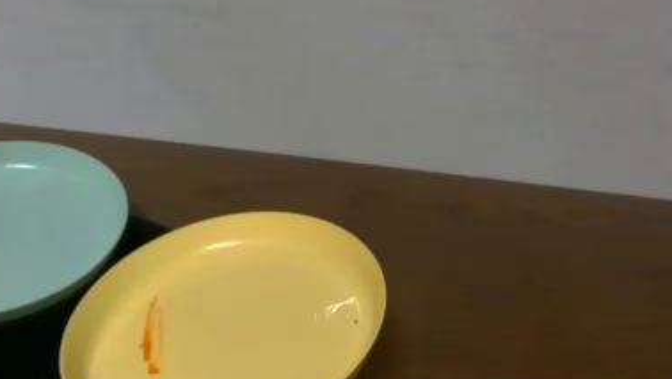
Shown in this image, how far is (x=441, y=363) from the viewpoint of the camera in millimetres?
356

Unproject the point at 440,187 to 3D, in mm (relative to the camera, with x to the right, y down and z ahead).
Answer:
(101, -1, 583)

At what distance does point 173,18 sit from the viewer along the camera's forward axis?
563 millimetres

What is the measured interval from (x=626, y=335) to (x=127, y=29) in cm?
50.9

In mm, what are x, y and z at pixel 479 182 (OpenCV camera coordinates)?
(144, -6, 605)

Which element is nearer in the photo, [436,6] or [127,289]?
[127,289]

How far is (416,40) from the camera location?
1.827 feet

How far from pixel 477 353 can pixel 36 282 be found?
0.944 ft

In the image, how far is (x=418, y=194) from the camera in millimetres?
565

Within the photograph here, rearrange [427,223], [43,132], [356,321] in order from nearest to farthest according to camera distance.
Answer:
[356,321]
[427,223]
[43,132]

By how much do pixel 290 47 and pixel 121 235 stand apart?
27.3 cm

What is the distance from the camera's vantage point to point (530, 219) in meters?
0.543

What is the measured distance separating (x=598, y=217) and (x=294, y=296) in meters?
0.340

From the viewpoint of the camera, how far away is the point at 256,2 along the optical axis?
1.807 feet

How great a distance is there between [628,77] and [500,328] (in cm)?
30.0

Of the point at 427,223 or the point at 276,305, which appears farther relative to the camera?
the point at 427,223

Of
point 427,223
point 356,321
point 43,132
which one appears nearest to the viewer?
point 356,321

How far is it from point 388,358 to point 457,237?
0.171m

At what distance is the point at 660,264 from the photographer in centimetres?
49.4

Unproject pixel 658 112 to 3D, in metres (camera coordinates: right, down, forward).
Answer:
(0.300, -0.070, 0.573)

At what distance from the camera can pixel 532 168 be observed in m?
0.606

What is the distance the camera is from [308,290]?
0.359 meters

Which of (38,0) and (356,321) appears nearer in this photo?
(356,321)
